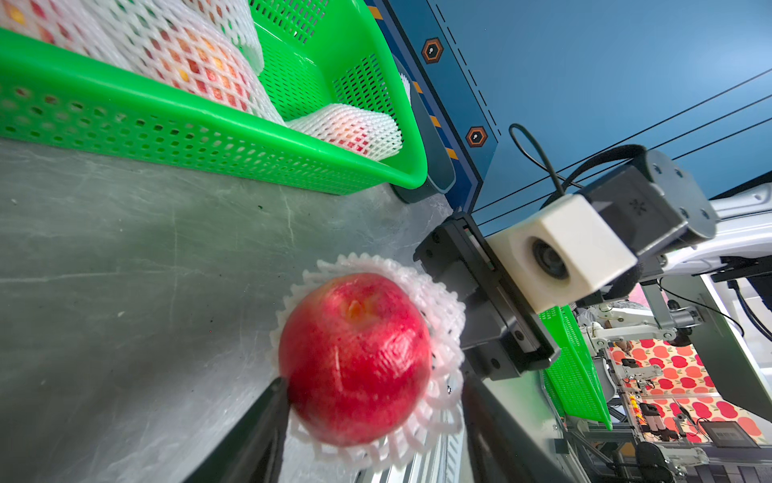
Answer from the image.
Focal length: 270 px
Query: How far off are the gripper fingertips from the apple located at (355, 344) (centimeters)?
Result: 2.3 cm.
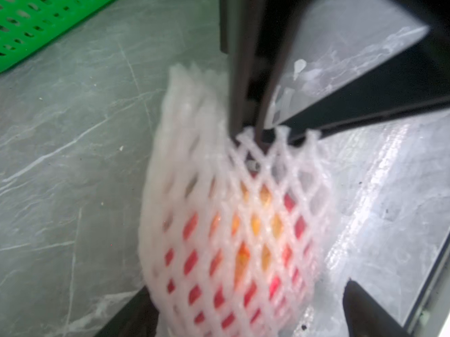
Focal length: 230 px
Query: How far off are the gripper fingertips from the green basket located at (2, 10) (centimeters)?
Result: 19.3 cm.
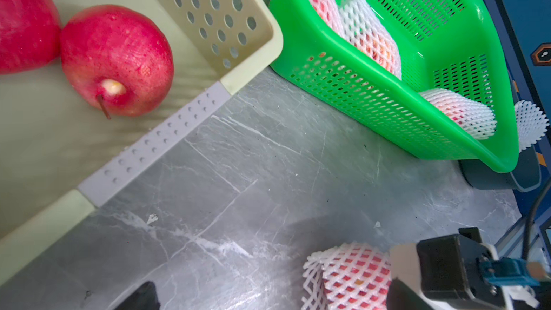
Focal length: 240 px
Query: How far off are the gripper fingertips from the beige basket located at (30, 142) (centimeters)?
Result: 17.1 cm.
